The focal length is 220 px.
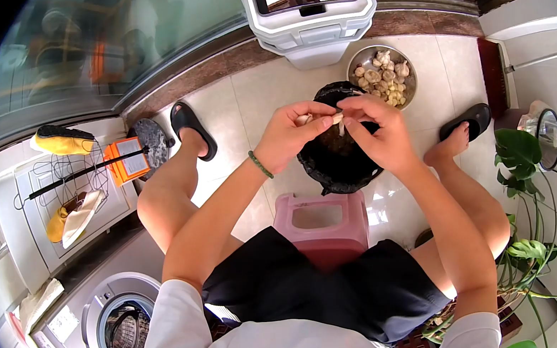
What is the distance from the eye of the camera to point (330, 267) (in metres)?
0.447

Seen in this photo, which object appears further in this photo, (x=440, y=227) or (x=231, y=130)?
(x=231, y=130)

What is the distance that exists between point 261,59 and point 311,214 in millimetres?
585

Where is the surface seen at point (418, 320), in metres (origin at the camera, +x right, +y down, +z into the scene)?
(0.281, 0.295, 0.302)

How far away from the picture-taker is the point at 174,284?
28.4 centimetres

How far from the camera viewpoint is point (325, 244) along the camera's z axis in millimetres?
522

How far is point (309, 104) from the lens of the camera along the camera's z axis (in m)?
0.306

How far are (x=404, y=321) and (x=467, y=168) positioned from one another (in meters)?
0.694

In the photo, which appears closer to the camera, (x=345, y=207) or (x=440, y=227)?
(x=440, y=227)

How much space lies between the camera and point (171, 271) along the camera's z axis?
0.307 m

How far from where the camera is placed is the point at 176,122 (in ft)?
2.586

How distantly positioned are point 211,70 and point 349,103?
66.6cm

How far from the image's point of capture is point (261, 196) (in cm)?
85.4

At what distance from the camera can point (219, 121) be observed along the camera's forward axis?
80.8 cm

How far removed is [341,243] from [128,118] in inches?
43.03

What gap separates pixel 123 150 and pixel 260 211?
65.2cm

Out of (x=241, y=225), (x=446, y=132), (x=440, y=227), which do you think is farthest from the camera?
(x=241, y=225)

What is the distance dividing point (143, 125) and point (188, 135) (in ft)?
1.037

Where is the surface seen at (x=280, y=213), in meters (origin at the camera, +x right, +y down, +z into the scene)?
(0.007, 0.132, 0.735)

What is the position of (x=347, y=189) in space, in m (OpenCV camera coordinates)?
(0.157, 0.033, 0.483)

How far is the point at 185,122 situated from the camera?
2.520 feet

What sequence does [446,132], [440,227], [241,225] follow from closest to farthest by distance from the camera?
[440,227], [446,132], [241,225]
